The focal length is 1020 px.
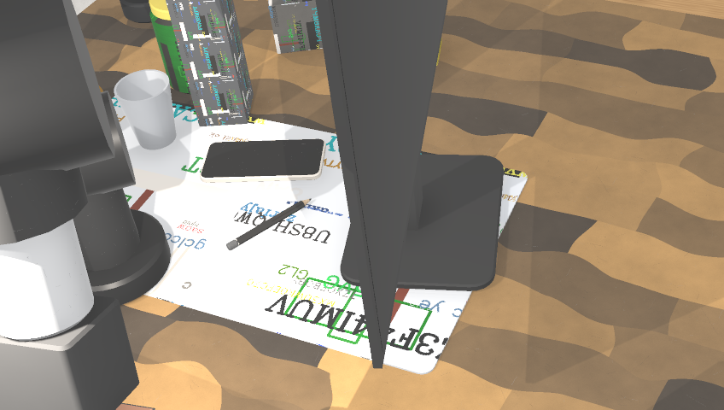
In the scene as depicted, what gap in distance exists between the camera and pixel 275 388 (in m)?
1.020

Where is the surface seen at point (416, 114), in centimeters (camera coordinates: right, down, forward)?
(5.5, -9.3, 104.1)

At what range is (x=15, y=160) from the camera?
1.624ft

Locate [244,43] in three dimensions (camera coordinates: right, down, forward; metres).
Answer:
(-0.174, -0.238, 1.505)

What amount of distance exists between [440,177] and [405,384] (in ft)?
0.988

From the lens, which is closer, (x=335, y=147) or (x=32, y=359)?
(x=32, y=359)

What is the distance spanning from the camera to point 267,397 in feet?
3.320

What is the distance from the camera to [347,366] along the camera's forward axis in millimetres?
1031

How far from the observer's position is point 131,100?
1328 mm

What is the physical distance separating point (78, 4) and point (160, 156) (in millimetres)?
487

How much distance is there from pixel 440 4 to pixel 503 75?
19.2cm

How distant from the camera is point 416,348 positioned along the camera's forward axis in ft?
3.399

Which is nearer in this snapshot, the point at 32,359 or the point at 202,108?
the point at 32,359

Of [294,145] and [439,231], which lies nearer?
[439,231]

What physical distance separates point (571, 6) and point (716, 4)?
1322 mm

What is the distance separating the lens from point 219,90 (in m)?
1.318

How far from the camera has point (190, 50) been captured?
4.192ft
